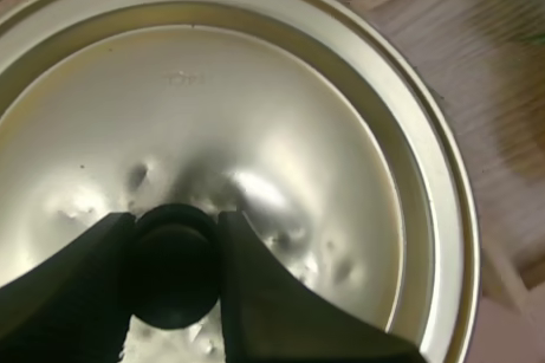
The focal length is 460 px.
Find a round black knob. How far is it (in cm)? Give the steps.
Location: (173, 264)
Endpoints: (172, 205), (172, 329)
Span in pixels = 329 - 205 = 124 px
True span ≈ 3.0 cm
Depth = focal length * true span / span in pixels = 460 * 3.0 / 124 = 11.1 cm
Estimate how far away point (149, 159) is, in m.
0.15
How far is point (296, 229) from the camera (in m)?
0.15
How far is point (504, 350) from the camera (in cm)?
22.6
